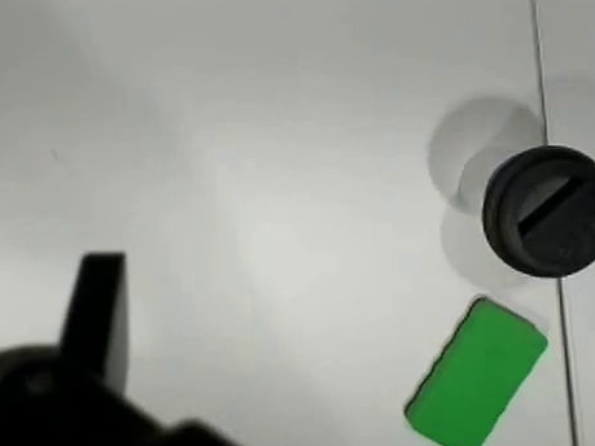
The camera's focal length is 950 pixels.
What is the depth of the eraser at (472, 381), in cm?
65.6
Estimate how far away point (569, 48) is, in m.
0.637
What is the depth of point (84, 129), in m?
0.623
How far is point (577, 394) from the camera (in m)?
0.681
